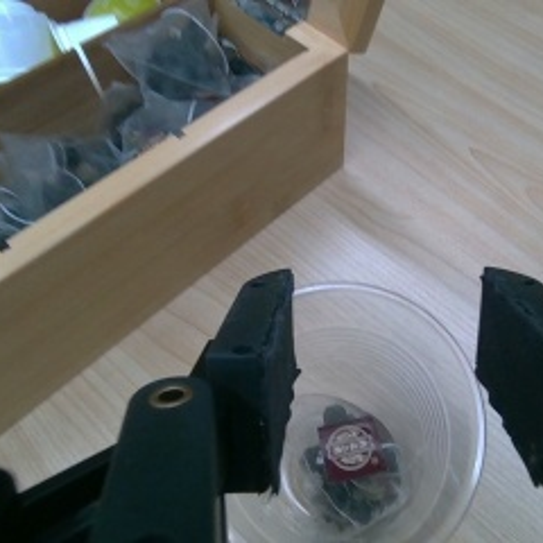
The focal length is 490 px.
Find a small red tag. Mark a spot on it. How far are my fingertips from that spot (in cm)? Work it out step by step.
Where the fingertips would meet: pixel (384, 299), depth ≈ 11.2 cm
Small red tag: pixel (354, 460), depth ≈ 19.0 cm
Ahead = object depth − fingertip depth = 19.0 − 11.2 = 7.8 cm
Right of the fingertips ≈ -0.5 cm
Down from the fingertips ≈ 6.7 cm
Distance = √(ahead² + right² + down²) = √(7.8² + (-0.5)² + 6.7²) = 10.3 cm
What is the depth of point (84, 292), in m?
0.183
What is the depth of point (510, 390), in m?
0.088
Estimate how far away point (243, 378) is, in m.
0.072
